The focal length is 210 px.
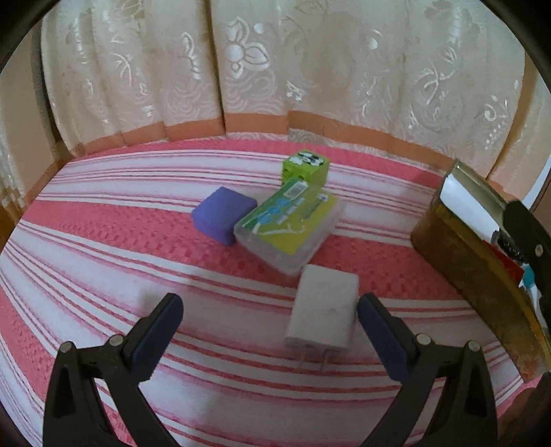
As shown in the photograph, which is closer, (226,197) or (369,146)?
(226,197)

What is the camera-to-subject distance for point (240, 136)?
0.280m

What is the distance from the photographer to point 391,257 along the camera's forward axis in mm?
156

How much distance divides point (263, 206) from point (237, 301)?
6.9cm

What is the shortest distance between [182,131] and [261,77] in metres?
0.146

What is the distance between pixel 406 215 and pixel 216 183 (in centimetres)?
20.6

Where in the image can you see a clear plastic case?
(289, 227)

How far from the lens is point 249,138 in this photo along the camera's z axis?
280 millimetres

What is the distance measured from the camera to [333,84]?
0.705 feet

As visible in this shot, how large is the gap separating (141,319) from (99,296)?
91 mm

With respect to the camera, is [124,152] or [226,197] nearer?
[226,197]

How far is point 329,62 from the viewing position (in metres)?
0.192

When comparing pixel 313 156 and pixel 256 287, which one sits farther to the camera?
pixel 313 156

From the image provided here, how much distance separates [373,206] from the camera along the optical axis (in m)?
0.196

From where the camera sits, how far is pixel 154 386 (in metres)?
0.088

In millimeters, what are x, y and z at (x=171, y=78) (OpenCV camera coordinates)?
(-131, -210, 201)

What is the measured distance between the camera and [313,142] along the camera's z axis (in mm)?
296

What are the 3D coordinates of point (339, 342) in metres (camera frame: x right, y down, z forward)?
(0.037, 0.057, 0.096)
